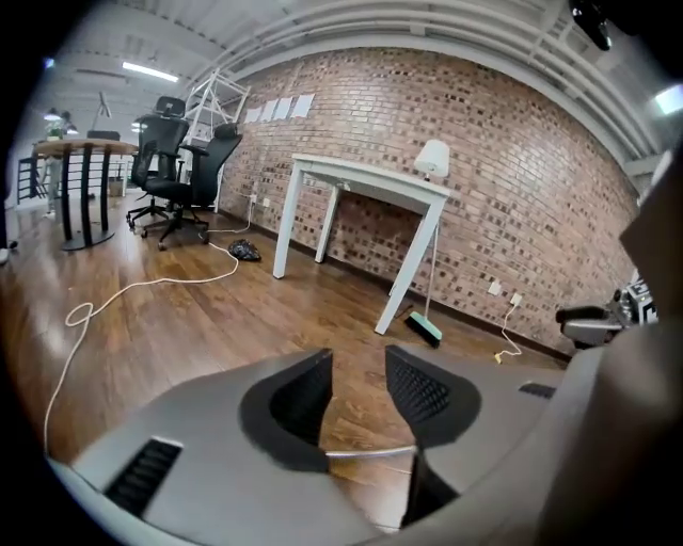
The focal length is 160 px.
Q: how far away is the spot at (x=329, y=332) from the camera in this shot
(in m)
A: 0.692m
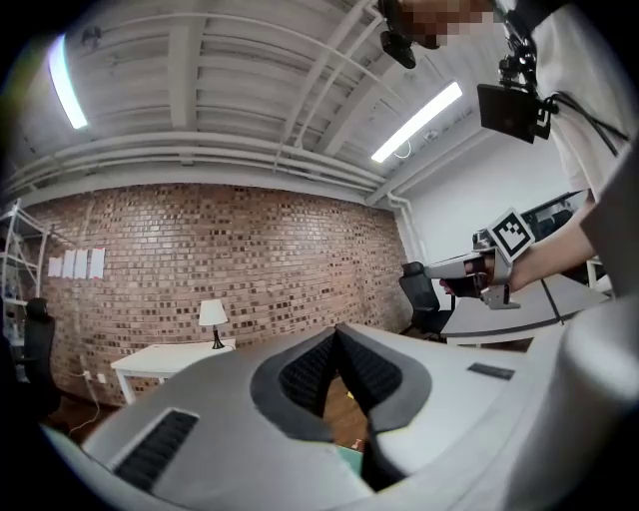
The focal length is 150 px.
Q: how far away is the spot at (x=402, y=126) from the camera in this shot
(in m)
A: 1.059m
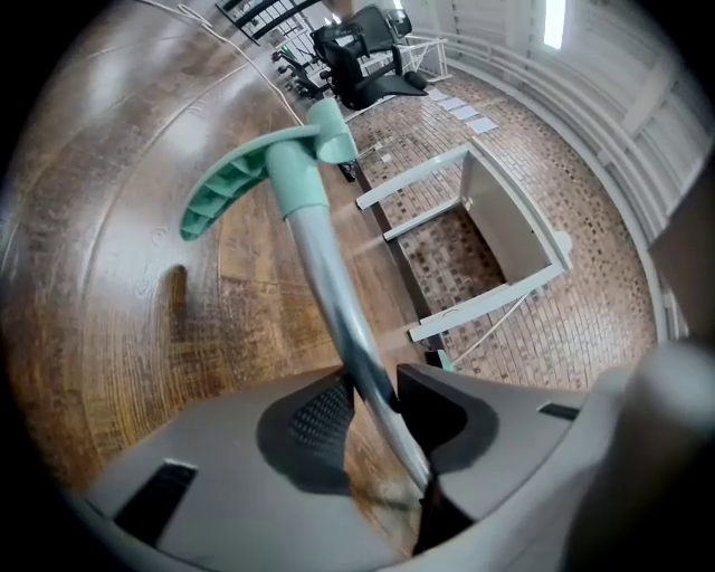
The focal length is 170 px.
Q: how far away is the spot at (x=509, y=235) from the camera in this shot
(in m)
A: 0.713m
